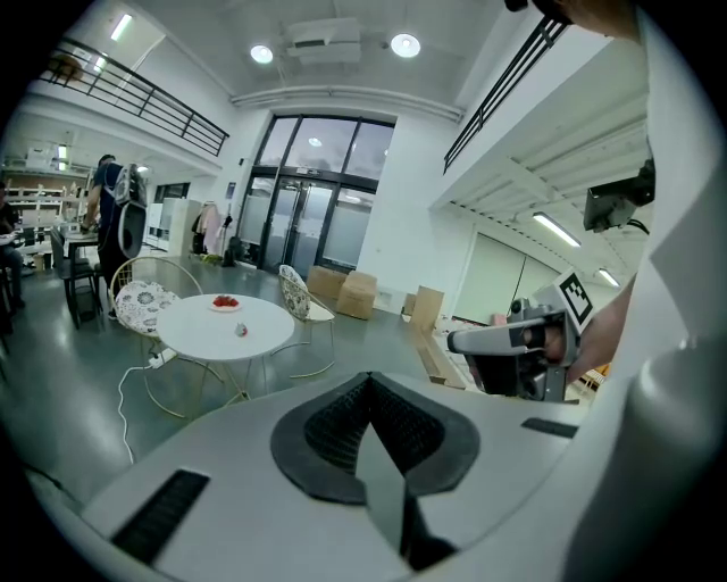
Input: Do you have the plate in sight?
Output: yes
